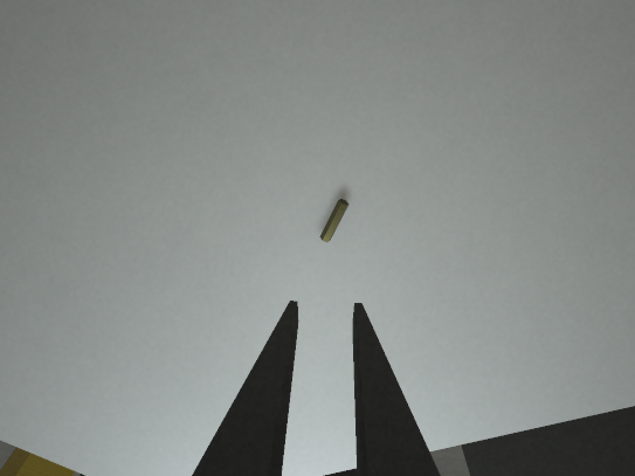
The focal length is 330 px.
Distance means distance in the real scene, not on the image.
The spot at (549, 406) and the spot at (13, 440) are 71.1 centimeters apart.
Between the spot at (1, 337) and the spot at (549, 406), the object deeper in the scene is the spot at (549, 406).
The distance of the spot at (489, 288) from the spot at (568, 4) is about 20.9 centimeters.
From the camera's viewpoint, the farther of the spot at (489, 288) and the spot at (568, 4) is the spot at (489, 288).
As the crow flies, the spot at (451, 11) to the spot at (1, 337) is 47.5 centimeters.
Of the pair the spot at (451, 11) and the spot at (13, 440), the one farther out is the spot at (13, 440).
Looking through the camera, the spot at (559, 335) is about 32.5 centimeters away.
